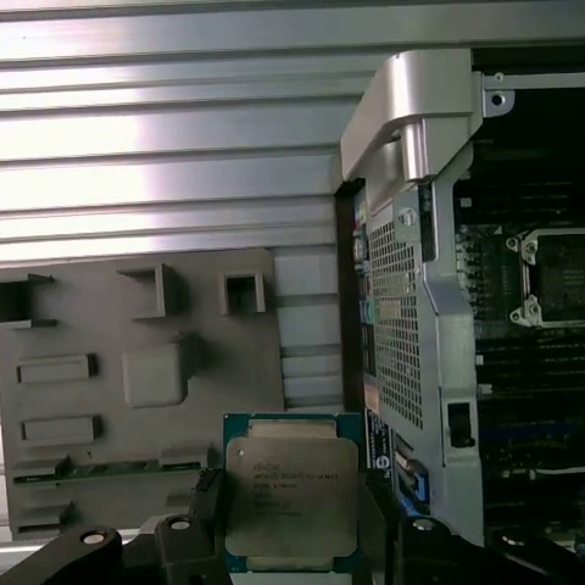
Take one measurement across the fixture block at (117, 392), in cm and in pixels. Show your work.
Actual size ≈ 21.8 cm
Edges: (0, 404), (282, 377)
Size in pixels = √((282 - 0)² + (404 - 377)²) = 283 px
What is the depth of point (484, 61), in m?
0.21
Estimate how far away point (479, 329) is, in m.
0.36
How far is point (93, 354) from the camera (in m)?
0.37
